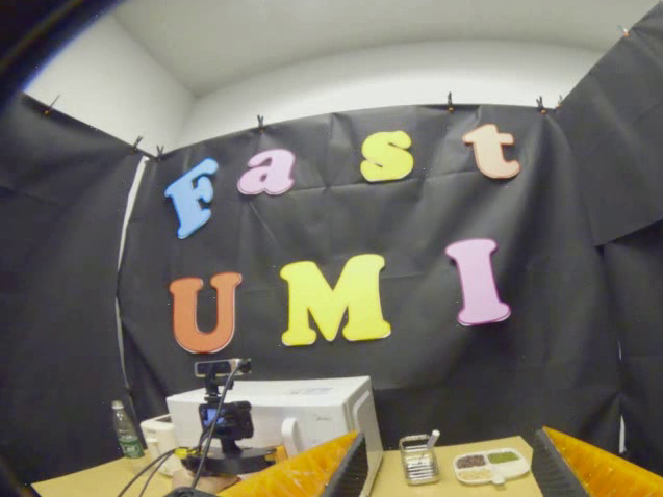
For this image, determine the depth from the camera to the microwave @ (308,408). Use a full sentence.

The photo places the microwave @ (308,408) at a depth of 52.5 cm.

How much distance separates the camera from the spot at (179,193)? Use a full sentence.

Seen from the camera, the spot at (179,193) lies at a depth of 132.8 cm.

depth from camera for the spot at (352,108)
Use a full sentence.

From where the picture was taken, the spot at (352,108) is about 142.2 cm away.

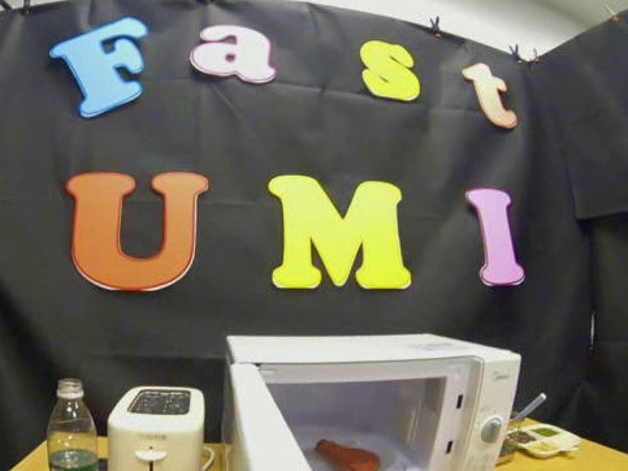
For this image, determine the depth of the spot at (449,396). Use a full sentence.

The photo places the spot at (449,396) at a depth of 49.2 cm.

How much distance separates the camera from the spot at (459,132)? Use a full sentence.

Seen from the camera, the spot at (459,132) lies at a depth of 108.8 cm.

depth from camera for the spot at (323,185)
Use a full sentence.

From where the picture was taken, the spot at (323,185) is about 96.4 cm away.

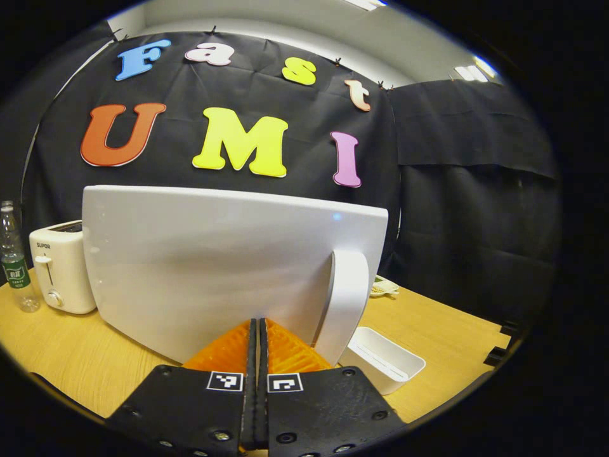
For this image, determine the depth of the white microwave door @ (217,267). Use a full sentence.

The photo places the white microwave door @ (217,267) at a depth of 12.7 cm.

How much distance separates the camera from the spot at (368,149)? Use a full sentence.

Seen from the camera, the spot at (368,149) lies at a depth of 88.8 cm.

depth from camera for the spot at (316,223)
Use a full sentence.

From where the picture was taken, the spot at (316,223) is about 12.9 cm away.

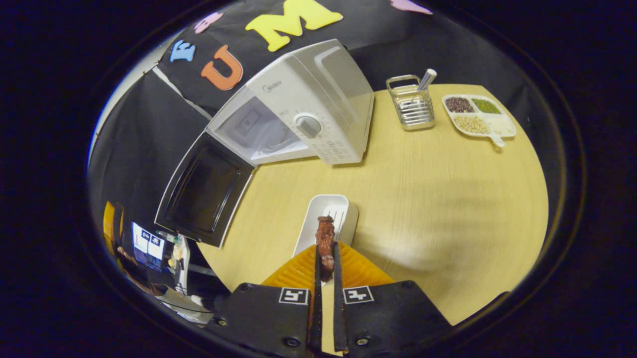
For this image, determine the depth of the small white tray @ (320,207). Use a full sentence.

The photo places the small white tray @ (320,207) at a depth of 25.4 cm.

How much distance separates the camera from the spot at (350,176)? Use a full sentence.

Seen from the camera, the spot at (350,176) lies at a depth of 30.0 cm.

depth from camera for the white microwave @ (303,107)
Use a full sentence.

From where the picture was taken, the white microwave @ (303,107) is about 18.9 cm away.

